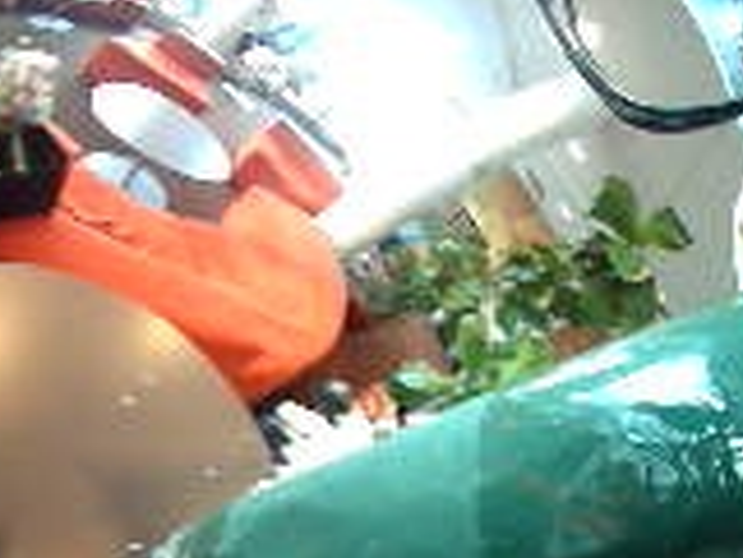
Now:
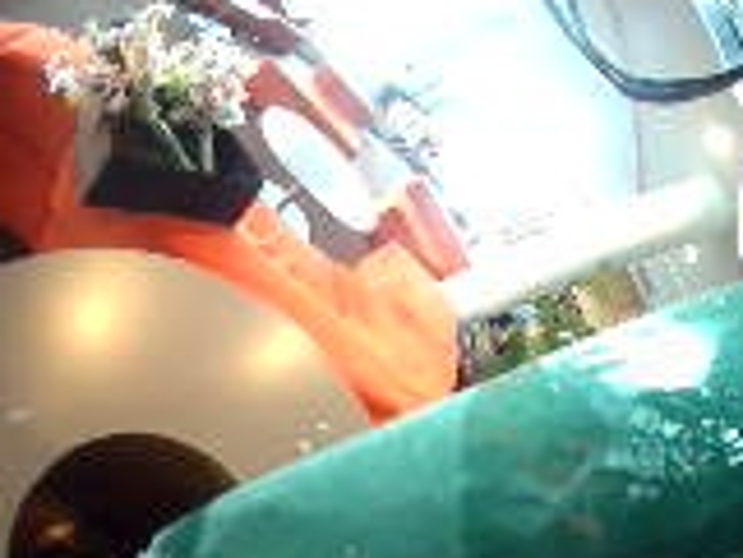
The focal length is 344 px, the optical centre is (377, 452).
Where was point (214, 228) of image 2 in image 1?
[31, 221]
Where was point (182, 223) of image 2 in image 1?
out of view
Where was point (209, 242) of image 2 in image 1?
[28, 235]
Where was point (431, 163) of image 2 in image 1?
[296, 101]
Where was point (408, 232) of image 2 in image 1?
[273, 174]
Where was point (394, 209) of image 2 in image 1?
[256, 155]
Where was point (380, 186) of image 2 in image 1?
[239, 135]
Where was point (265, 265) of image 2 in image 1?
[97, 241]
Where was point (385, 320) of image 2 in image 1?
[252, 268]
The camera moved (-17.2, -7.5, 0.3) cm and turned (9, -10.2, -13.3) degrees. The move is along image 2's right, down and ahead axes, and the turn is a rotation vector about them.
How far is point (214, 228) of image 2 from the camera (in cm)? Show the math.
Match in image 1: (31, 221)
Lens distortion: too large to triangulate
Estimated depth: about 66.0 cm
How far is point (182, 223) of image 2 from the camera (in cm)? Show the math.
Match in image 1: out of view, so can't triangulate
Estimated depth: about 58.8 cm
